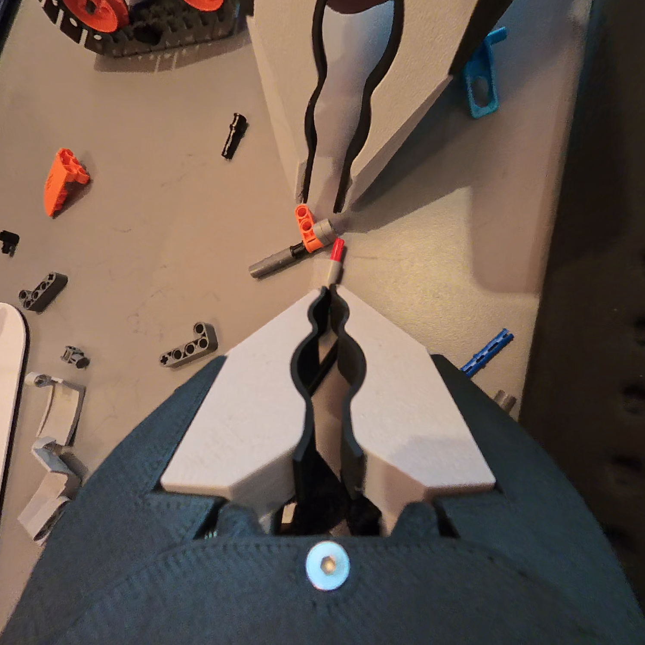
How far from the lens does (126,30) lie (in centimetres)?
23.4

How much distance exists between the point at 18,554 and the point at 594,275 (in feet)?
1.036

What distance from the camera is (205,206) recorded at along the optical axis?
0.653ft

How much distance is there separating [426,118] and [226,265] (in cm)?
12.3

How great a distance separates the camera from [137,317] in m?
0.202

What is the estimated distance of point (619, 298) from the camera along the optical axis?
0.111 m

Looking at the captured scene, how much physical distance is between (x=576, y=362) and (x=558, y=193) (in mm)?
73

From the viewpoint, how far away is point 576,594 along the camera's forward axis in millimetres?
48

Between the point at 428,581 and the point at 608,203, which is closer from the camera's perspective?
the point at 428,581

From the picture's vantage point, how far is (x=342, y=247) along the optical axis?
0.550ft

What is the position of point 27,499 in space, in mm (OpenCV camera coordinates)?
(-171, 103, 205)

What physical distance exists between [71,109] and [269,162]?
173 millimetres

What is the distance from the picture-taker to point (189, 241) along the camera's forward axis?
199mm

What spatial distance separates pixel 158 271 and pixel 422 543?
0.644ft

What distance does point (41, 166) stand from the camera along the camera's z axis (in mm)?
252

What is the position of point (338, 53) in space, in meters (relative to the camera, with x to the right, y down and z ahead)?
(0.009, -0.144, 0.186)

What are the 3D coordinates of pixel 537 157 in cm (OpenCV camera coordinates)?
(9.2, -7.0, 14.5)

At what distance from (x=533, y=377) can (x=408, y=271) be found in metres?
0.066

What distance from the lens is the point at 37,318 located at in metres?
0.228
